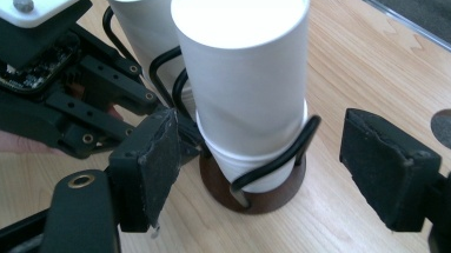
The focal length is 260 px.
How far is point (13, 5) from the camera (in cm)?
8.8
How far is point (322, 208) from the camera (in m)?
0.241
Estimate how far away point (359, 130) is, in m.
0.085
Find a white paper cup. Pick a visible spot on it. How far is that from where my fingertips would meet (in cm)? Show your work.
Where the fingertips would meet: at (259, 126), depth: about 11.2 cm
White paper cup: at (240, 14), depth: about 10.7 cm
Ahead = object depth - fingertip depth = 10.7 - 11.2 = -0.5 cm
Right of the fingertips: about -0.8 cm
Down from the fingertips: about -4.7 cm
Straight-line distance = sqrt(ahead^2 + right^2 + down^2) = sqrt((-0.5)^2 + (-0.8)^2 + (-4.7)^2) = 4.8 cm
